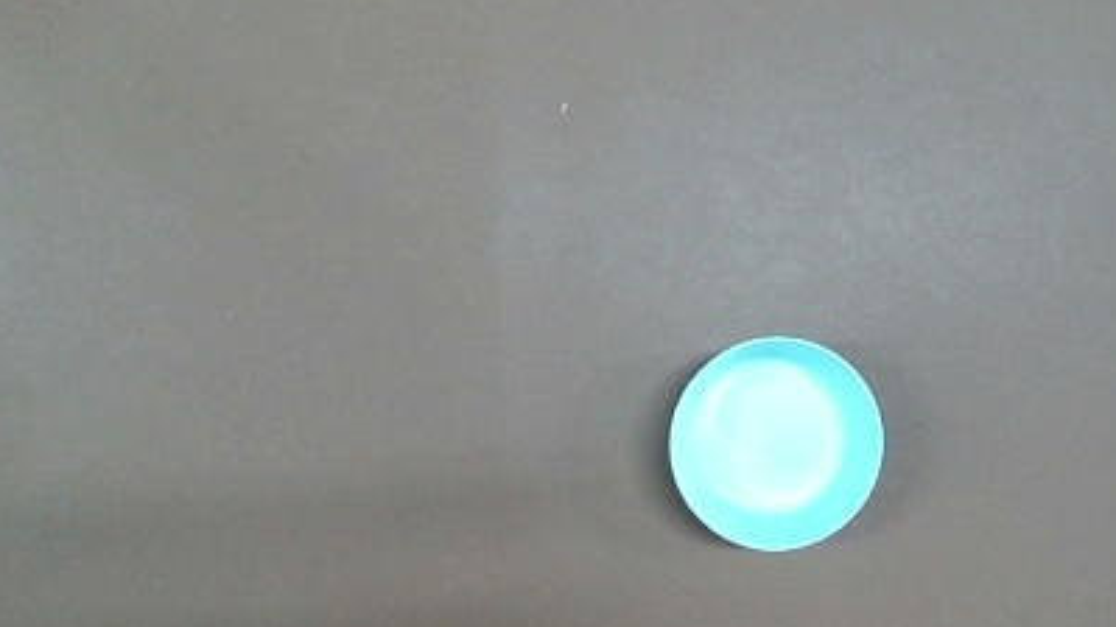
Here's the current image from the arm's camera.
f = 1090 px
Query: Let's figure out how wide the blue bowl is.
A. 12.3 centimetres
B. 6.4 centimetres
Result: A
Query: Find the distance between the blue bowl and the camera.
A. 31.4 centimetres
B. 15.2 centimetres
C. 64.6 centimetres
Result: C
